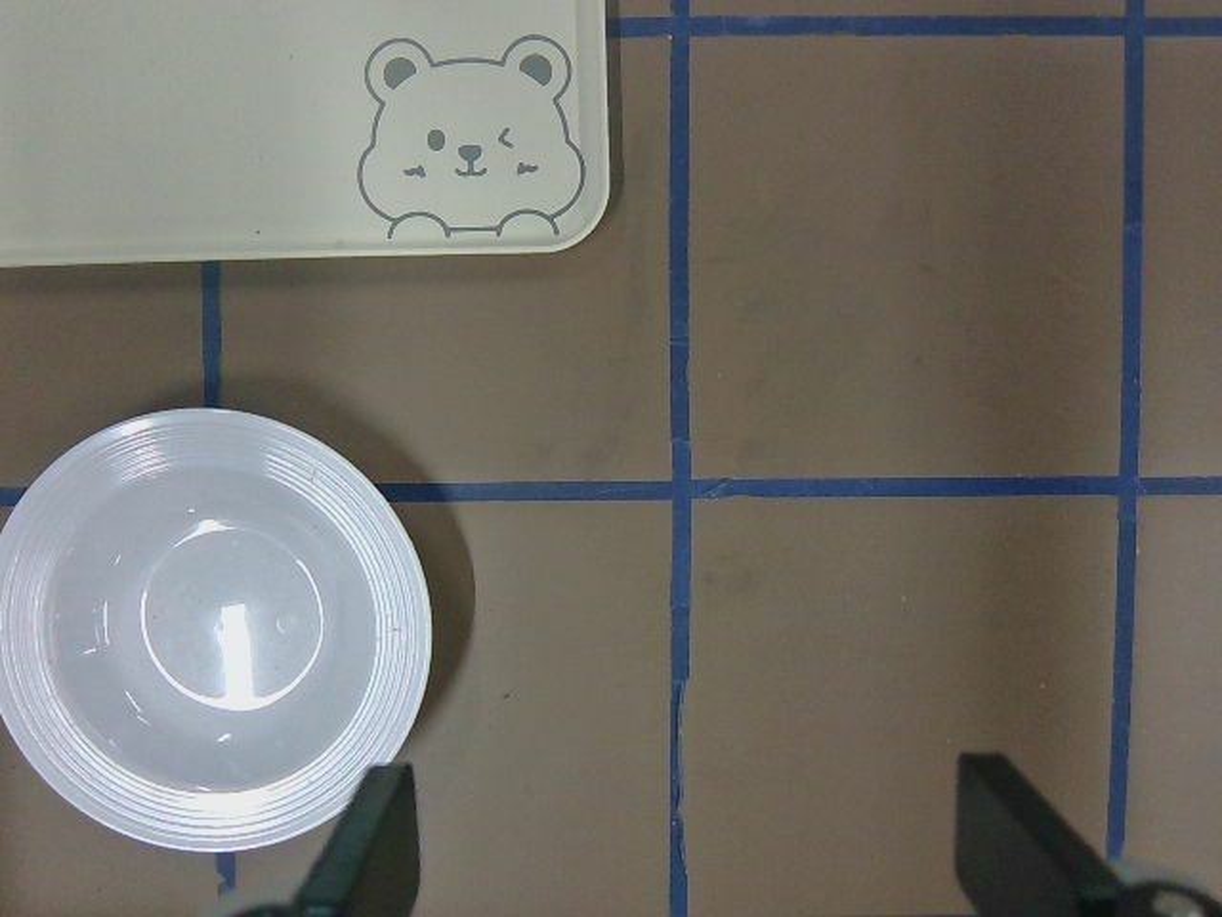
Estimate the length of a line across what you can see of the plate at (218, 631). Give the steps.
Actual span ≈ 22.4 cm
Edge pixels: (215, 411), (215, 849)
Span in pixels = 849 − 411 = 438 px
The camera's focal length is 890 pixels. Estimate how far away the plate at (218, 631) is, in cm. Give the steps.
Depth = focal length × actual span ÷ span in pixels = 890 × 22.4 ÷ 438 = 45.5 cm
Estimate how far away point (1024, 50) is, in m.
0.461
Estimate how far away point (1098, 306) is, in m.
0.469
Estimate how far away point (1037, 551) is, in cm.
47.7
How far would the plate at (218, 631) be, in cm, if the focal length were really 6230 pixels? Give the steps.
Depth = focal length × actual span ÷ span in pixels = 6230 × 22.4 ÷ 438 = 318.6 cm
